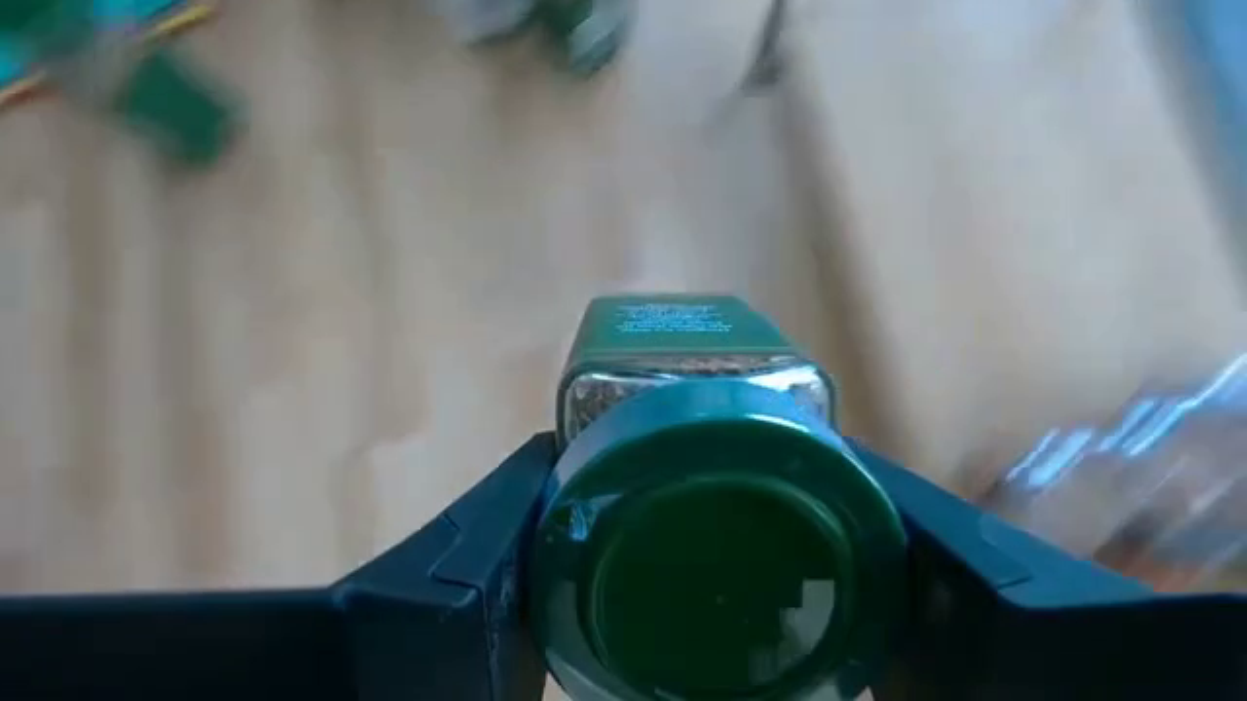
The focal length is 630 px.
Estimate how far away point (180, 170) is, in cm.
34.4
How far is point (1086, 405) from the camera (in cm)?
29.3
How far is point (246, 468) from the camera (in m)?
0.319
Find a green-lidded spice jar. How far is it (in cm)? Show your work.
Location: (716, 565)
Edge pixels: (548, 498), (887, 498)
Apparent size = 887 − 548 = 339 px
Actual size ≈ 3.8 cm
Distance = focal length × actual size ÷ apparent size = 630 × 3.8 ÷ 339 = 7.1 cm
